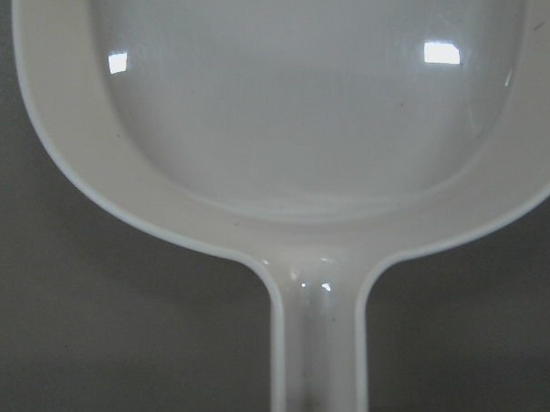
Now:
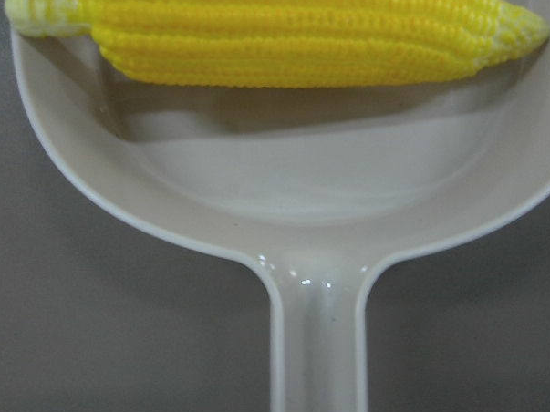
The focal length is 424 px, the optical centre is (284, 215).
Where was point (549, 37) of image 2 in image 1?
out of view
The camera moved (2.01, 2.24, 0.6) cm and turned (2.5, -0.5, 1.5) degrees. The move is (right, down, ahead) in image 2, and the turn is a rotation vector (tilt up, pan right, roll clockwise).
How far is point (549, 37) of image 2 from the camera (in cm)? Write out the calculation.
In image 1: out of view, so can't triangulate
Depth ≈ 17.7 cm
